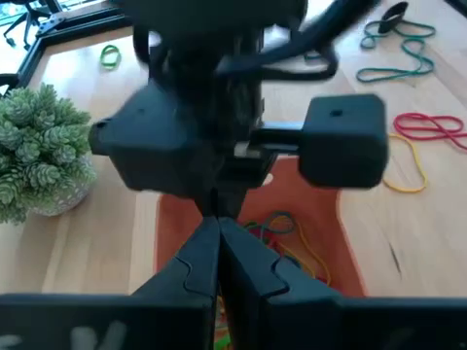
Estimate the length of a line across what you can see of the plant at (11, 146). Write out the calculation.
Actual size ≈ 12.5 cm
Edge pixels: (7, 95), (18, 221)
Size in the image = √((18 - 7)² + (221 - 95)²) = 126 px
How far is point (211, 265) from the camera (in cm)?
7.1
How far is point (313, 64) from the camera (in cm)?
43.5
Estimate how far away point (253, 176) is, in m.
0.18
